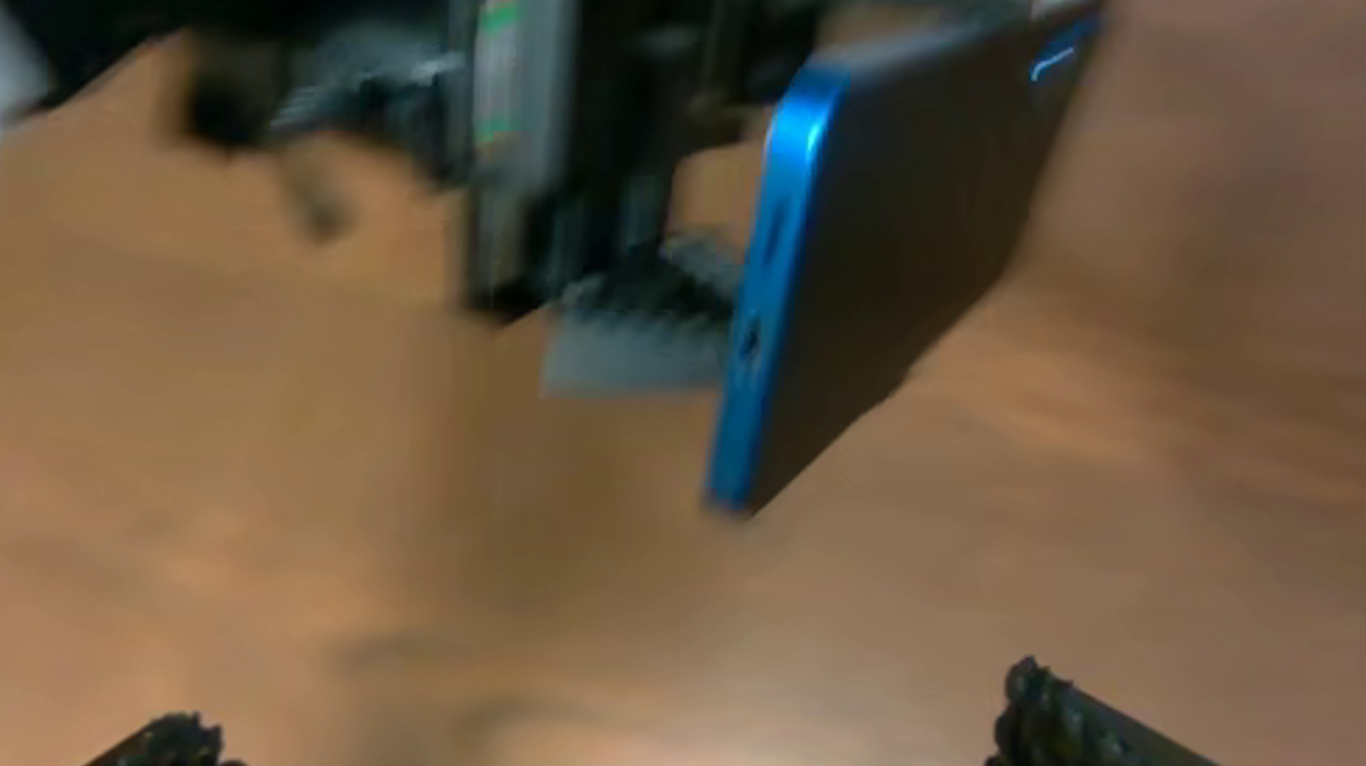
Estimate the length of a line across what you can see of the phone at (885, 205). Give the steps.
Actual size ≈ 8.3 cm
Edge pixels: (766, 502), (958, 27)
Apparent size = √((958 - 766)² + (502 - 27)²) = 512 px
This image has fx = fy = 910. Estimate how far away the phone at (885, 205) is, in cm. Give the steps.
Depth = focal length × actual size / apparent size = 910 × 8.3 / 512 = 14.8 cm
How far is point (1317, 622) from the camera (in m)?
0.33
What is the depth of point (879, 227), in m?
0.15
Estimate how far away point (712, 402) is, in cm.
47.1
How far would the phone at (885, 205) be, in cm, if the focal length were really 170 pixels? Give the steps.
Depth = focal length × actual size / apparent size = 170 × 8.3 / 512 = 2.8 cm
